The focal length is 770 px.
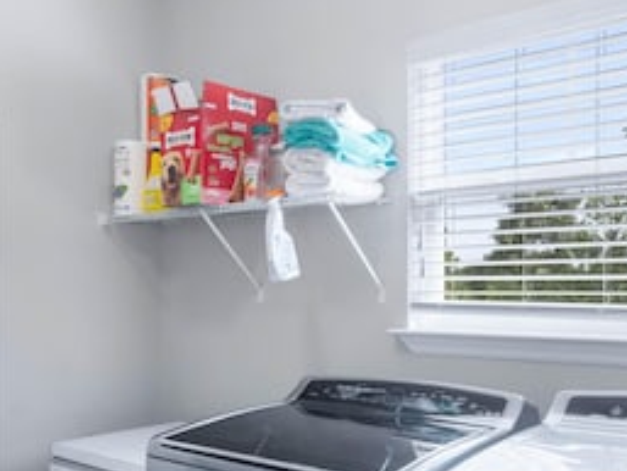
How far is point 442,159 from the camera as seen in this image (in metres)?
2.37

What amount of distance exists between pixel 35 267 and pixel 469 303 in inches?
56.5

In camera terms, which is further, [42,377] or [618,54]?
[42,377]

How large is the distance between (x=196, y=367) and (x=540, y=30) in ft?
5.24

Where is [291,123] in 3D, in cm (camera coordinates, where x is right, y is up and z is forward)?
(-7, 31, 225)

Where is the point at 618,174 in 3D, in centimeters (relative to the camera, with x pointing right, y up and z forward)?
(75, 14, 205)

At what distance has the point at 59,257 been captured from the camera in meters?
2.64

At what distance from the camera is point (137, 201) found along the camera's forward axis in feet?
8.97

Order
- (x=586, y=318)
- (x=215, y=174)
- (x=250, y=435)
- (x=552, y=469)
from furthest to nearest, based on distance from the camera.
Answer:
(x=215, y=174) → (x=586, y=318) → (x=250, y=435) → (x=552, y=469)

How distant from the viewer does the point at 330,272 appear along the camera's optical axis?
2507 millimetres

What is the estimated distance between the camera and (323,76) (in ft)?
8.54

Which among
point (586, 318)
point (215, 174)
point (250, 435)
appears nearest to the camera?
point (250, 435)

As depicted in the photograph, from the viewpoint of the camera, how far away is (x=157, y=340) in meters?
2.98

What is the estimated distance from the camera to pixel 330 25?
2601mm

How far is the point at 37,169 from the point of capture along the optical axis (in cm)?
260

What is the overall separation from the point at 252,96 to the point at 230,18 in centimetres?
47

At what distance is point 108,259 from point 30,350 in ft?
1.53

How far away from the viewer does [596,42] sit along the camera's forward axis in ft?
7.00

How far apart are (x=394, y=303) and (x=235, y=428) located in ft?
2.45

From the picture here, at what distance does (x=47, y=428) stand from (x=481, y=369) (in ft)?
4.83

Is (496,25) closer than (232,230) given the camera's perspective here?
Yes

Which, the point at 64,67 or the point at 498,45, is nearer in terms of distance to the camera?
the point at 498,45

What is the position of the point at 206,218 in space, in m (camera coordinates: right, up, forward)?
(-0.38, 0.05, 2.70)
